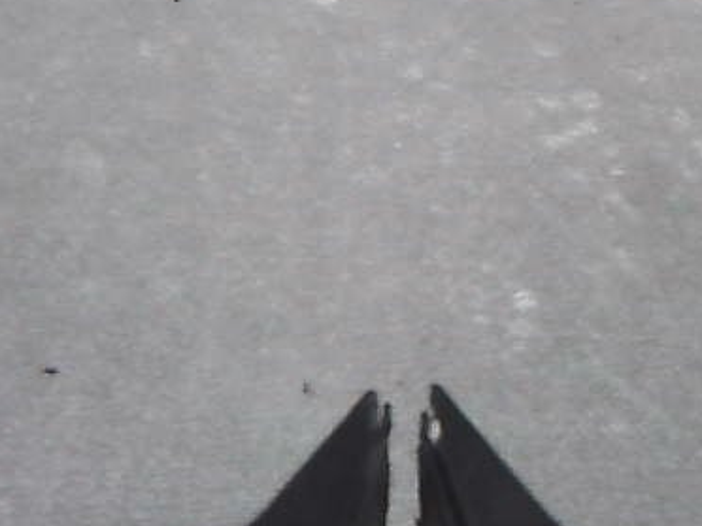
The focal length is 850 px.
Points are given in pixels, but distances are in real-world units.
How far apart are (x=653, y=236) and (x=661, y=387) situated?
79 mm

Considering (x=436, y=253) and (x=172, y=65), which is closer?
(x=436, y=253)

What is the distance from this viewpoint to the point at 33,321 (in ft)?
0.880

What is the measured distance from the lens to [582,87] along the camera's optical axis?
0.416m

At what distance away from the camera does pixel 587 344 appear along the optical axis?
28.5 centimetres

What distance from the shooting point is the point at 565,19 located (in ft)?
1.549

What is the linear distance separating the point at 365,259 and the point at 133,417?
9.9 centimetres

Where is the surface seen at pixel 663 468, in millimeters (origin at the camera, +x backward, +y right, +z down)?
(-251, 91, 60)

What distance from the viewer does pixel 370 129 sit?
370 millimetres

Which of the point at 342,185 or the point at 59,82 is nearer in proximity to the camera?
the point at 342,185

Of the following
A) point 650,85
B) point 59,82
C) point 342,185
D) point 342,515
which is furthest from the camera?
point 650,85

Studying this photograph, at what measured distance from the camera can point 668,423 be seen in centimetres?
26.3

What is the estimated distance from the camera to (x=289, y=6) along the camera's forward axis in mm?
447

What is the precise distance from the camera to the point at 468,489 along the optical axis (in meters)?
0.097

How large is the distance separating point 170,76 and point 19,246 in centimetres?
12.2

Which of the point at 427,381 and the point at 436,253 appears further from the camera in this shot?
the point at 436,253

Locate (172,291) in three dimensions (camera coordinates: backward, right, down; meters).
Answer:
(-0.284, -0.058, 0.009)

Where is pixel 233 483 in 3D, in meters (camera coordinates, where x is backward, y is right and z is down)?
(-0.234, -0.031, 0.058)

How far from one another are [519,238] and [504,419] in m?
0.088

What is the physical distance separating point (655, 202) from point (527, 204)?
2.21 inches

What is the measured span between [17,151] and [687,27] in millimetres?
367

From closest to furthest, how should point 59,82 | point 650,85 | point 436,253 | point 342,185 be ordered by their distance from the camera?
point 436,253 < point 342,185 < point 59,82 < point 650,85

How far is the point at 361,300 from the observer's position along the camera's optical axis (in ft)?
0.949
